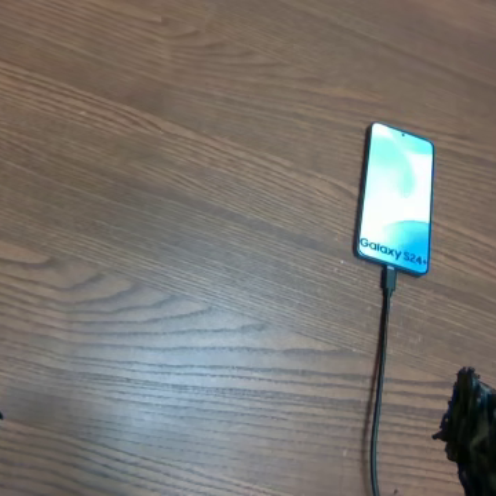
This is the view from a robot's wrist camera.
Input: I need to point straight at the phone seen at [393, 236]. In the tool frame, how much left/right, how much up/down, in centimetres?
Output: right by 17.8 and down by 10.5
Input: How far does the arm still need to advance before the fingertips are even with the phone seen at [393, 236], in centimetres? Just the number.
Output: 31.9
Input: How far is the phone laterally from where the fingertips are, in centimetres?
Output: right by 17.8
